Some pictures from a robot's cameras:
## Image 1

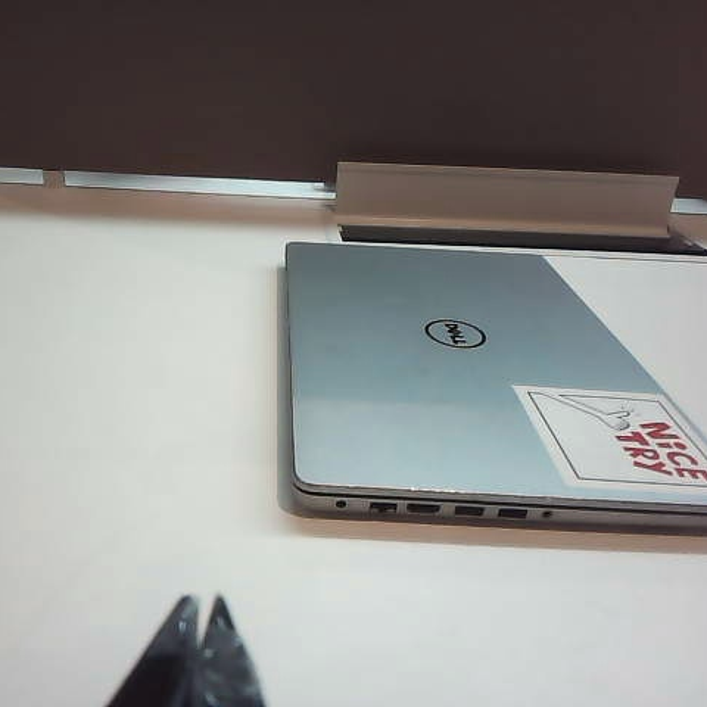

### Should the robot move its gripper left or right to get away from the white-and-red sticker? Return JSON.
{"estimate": "left"}

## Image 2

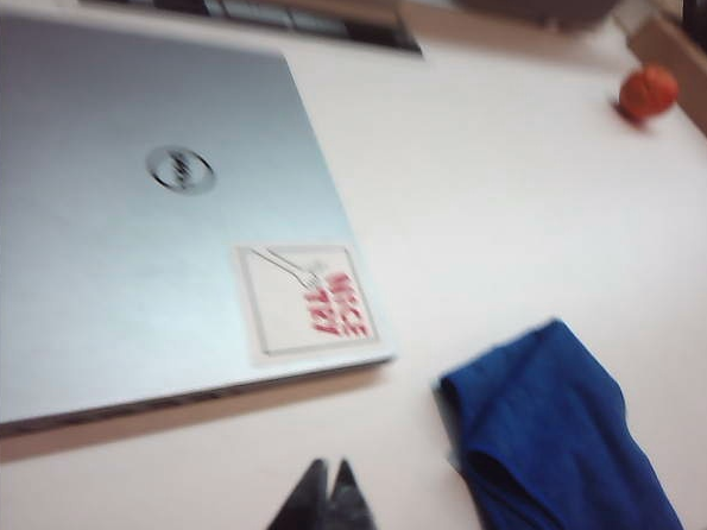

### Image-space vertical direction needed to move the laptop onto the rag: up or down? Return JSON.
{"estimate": "down"}

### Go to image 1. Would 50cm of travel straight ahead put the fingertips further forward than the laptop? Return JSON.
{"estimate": true}

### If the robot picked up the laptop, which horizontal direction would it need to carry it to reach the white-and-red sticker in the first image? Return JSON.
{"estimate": "right"}

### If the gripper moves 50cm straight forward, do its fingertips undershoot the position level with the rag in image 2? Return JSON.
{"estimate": false}

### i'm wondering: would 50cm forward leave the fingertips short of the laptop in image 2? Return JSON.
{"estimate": false}

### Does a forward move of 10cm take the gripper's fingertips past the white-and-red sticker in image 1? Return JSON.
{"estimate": false}

